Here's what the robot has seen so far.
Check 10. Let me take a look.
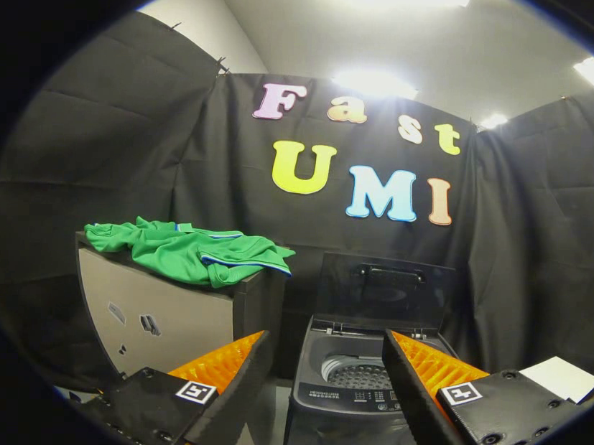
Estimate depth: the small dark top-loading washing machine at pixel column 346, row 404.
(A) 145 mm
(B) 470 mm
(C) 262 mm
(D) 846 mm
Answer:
(C)
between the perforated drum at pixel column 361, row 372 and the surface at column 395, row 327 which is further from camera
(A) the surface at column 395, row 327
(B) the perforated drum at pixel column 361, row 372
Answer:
(A)
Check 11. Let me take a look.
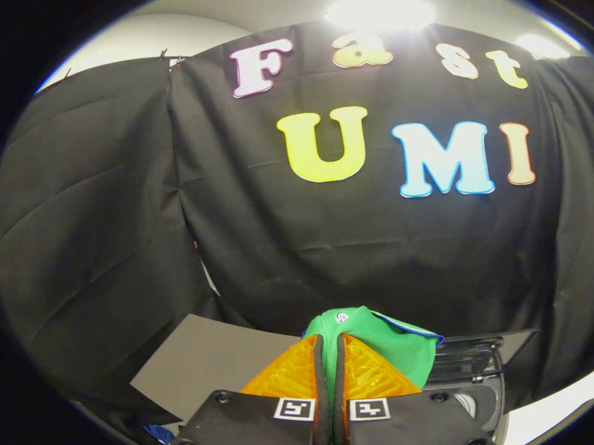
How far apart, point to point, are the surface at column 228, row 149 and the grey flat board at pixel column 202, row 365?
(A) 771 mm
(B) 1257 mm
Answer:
(A)
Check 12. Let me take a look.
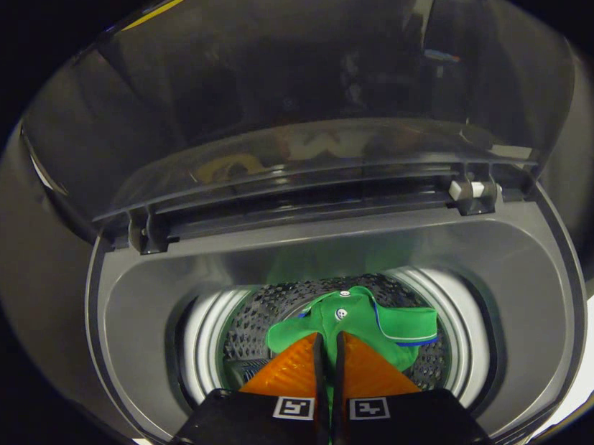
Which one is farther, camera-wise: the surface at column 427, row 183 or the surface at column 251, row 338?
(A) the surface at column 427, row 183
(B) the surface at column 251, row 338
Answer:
(B)
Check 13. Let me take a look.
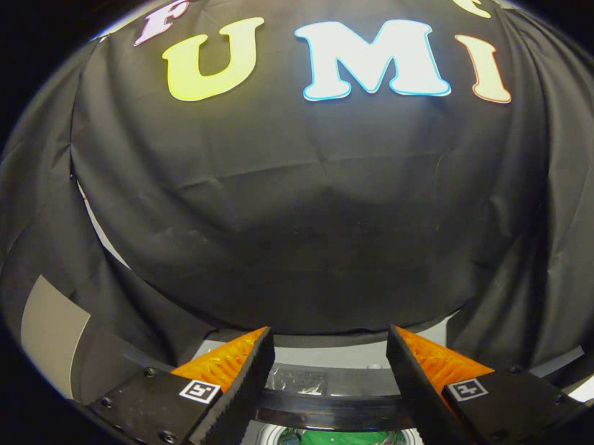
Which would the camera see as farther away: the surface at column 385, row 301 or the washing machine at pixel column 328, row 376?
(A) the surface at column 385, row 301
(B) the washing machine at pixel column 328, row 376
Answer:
(A)
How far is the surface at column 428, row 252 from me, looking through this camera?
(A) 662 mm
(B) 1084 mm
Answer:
(A)
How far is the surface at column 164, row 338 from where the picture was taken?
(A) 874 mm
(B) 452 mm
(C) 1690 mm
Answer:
(A)
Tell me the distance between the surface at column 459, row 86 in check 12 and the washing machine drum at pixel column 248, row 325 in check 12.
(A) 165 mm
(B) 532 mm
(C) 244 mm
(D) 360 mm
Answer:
(C)
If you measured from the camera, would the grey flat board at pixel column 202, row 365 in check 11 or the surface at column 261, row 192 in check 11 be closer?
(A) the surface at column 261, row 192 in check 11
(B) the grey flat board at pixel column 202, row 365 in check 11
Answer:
(B)
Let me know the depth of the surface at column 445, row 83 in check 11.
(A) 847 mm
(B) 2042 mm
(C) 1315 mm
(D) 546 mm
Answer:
(D)
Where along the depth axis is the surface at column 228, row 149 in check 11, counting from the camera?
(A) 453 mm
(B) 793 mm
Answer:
(B)
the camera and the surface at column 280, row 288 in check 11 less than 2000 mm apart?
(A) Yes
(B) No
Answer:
(A)
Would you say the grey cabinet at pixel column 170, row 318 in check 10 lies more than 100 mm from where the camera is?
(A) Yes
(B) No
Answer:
(A)
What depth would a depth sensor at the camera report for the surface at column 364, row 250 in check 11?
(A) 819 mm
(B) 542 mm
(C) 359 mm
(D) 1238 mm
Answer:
(A)
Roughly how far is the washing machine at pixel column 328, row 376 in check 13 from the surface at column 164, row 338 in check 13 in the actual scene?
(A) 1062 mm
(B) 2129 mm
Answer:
(A)
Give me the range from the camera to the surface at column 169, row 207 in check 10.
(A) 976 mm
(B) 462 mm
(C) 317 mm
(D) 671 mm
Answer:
(A)
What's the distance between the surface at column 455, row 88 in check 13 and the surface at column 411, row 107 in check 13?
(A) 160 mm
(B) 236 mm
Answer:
(A)
